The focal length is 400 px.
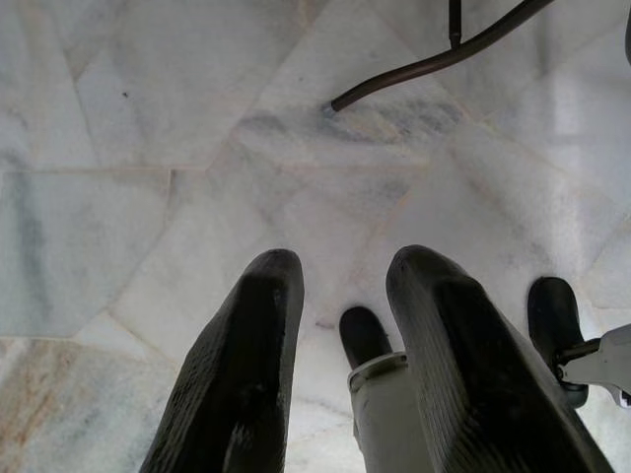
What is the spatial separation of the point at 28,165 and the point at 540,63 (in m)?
0.98

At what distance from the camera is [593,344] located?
52.4 cm

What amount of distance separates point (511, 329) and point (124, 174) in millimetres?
802

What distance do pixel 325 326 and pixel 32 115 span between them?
729mm

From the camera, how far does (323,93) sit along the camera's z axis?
731 mm

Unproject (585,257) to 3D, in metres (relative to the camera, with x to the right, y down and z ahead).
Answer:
(0.435, 0.033, 0.651)

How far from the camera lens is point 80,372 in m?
0.73

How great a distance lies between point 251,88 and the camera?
2.464 ft

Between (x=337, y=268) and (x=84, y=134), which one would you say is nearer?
(x=337, y=268)

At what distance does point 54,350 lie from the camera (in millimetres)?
737

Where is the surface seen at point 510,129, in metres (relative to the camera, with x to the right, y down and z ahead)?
(0.331, -0.186, 0.688)

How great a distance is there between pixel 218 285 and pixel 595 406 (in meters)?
0.64

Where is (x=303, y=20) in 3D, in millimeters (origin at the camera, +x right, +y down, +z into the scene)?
(-28, -412, 757)

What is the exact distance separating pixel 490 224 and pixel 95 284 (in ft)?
2.34

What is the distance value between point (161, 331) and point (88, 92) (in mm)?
504

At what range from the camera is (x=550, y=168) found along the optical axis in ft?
2.21

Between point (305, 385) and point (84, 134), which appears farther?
point (84, 134)

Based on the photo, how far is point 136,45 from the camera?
80.9 cm

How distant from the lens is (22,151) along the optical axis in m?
0.80

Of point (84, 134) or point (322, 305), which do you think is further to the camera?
point (84, 134)

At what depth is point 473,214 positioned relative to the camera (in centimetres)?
67.5
